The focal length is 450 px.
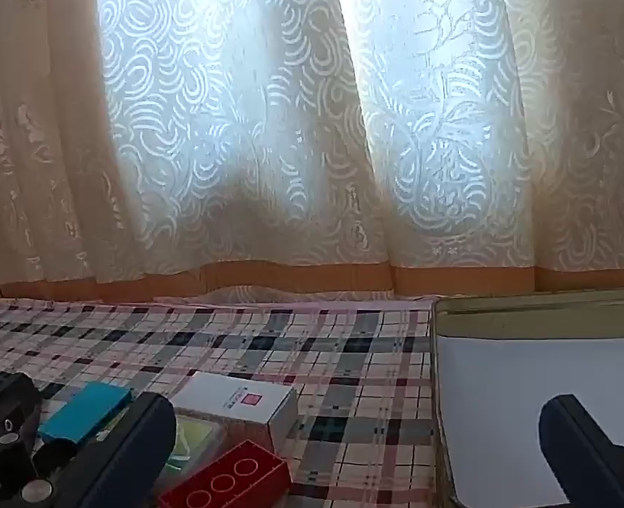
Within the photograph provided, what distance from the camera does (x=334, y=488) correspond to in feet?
0.704

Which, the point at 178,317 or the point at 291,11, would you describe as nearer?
the point at 291,11

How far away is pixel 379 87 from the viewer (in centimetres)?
37.7

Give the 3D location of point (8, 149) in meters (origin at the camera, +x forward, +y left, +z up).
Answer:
(0.483, 0.409, 0.141)

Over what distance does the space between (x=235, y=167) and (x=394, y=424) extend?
315mm

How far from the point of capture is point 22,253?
1.756 ft

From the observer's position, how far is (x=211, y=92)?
17.59 inches

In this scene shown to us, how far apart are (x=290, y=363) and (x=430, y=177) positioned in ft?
0.664

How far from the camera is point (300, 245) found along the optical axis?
1.462 ft

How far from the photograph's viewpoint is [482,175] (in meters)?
0.369

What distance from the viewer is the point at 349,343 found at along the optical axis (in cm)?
36.7

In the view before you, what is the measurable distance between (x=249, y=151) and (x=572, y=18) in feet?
1.120

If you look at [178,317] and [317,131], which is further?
[178,317]

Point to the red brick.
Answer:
[225, 495]

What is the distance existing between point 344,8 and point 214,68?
6.16 inches

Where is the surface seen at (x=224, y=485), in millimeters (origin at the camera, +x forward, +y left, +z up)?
(204, 47, -117)

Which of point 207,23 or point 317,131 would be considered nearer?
point 317,131

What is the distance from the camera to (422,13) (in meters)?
0.332
